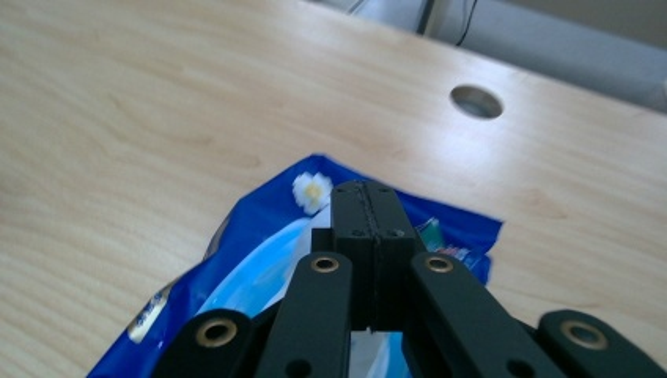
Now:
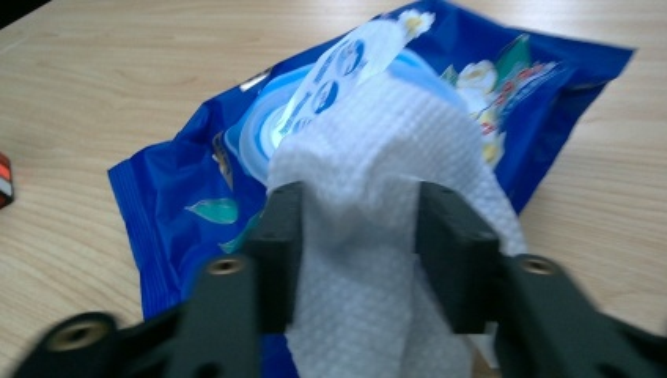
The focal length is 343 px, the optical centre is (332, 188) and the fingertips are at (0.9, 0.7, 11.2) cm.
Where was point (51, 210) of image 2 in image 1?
[24, 298]
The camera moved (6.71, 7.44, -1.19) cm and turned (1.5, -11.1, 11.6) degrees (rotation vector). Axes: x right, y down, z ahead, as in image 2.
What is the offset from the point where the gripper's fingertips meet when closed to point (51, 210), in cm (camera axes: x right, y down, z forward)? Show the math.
In image 1: (24, 298)
Lens distortion: small
With the camera's turn undone = (24, 298) rotated by (-1.5, 11.1, -11.6) degrees = (149, 340)
Shift in y = 340 - 210 = 130 px
Pixels from centre = 340 - 188 = 152 px
Depth = (focal length * move down - pixels from centre * move ahead) / shift = (343 * 7.44 - 152 * (-1.19)) / 130 = (2551.92 - (-180.88)) / 130 = 2732.8 / 130 = 21.0 cm
Right of the camera ≈ -17.4 cm
Down from the camera ≈ 1.3 cm
From the fingertips = (right, down, depth) - fingertips = (-17.4, 1.3, 21.0) - (0.9, 0.7, 11.2) = (-18.3, 0.6, 9.8) cm
Between the fingers? no
